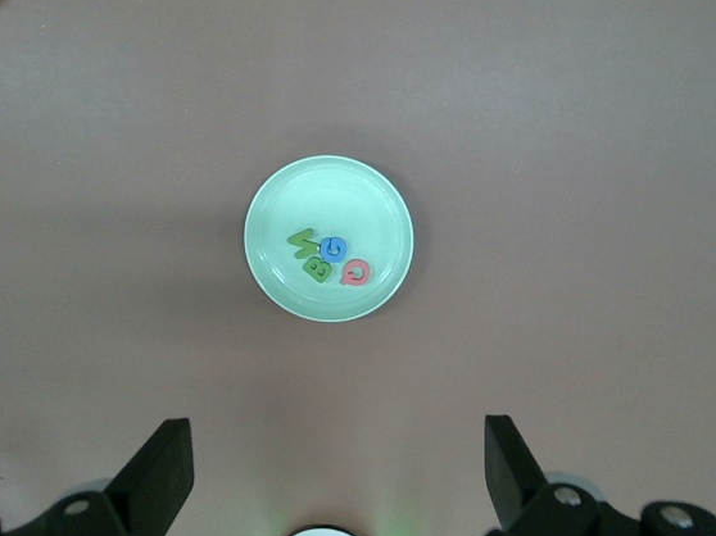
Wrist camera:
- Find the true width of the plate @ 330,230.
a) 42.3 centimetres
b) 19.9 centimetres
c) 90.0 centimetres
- b) 19.9 centimetres
